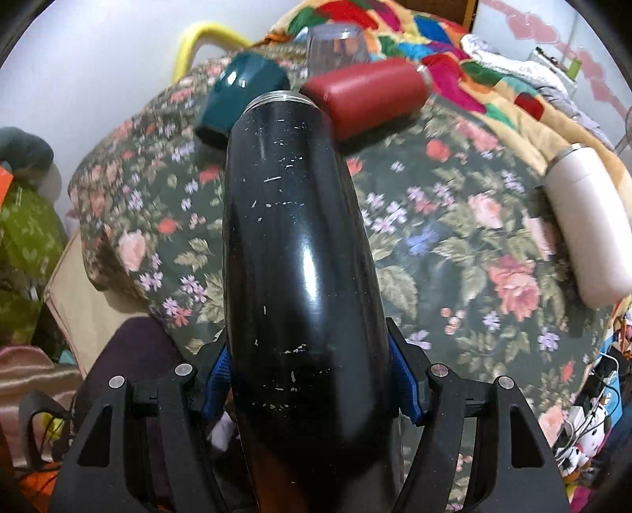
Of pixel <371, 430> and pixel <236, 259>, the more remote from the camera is pixel <236, 259>.
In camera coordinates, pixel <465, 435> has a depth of 10.6 centimetres.
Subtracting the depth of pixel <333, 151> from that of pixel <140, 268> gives 7.2 centimetres.
